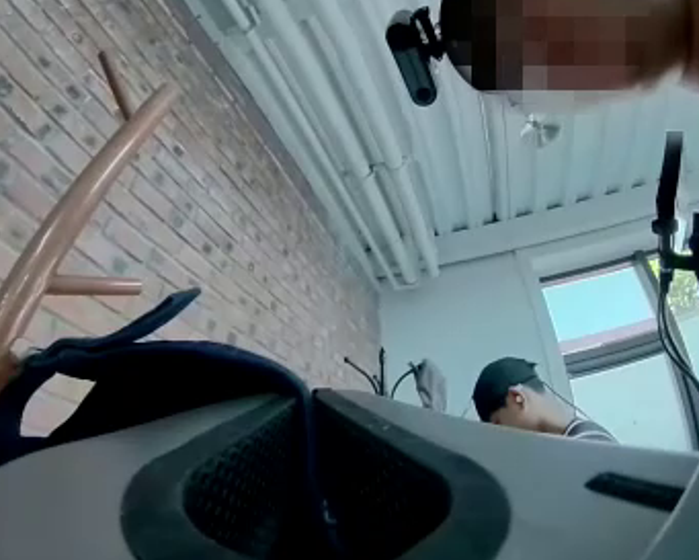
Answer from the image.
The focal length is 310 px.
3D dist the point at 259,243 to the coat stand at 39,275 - 848 millimeters.
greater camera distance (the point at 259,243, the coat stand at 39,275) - The point at 259,243.
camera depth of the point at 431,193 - 2159 millimeters.
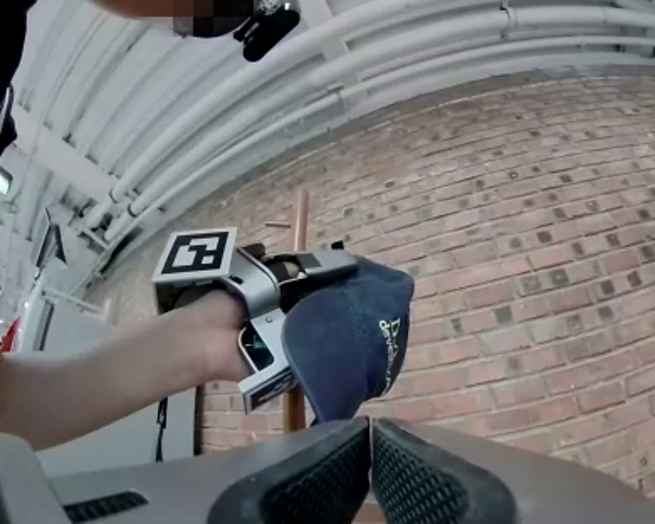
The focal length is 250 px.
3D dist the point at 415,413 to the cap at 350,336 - 445 millimeters.
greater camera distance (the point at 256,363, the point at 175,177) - The point at 175,177.
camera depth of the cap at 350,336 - 196 millimeters.
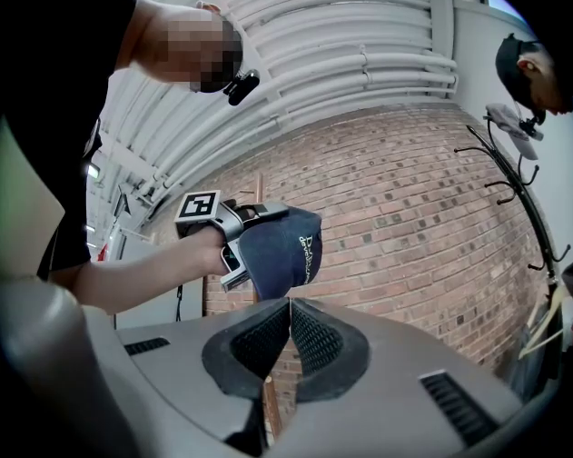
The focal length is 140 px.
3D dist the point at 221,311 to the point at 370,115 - 1800 millimeters.
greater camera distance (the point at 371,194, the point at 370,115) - The point at 370,115.
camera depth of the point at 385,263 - 495 millimeters.
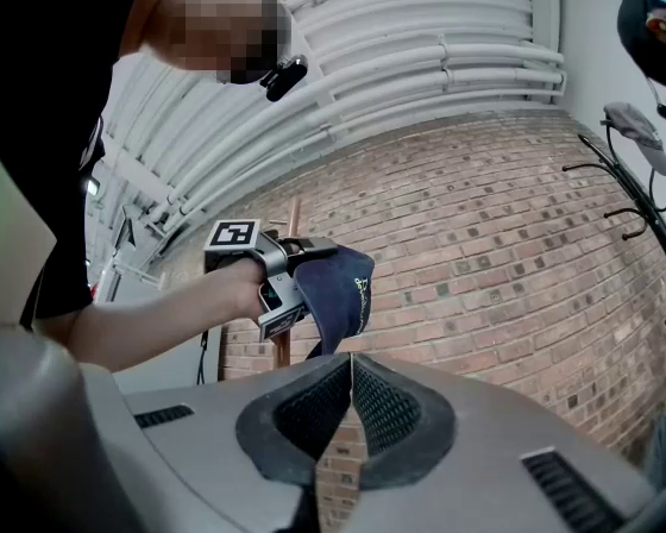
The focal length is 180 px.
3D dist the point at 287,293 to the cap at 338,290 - 65 millimeters.
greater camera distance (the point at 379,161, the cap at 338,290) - The point at 379,161.
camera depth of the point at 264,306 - 198 millimeters.
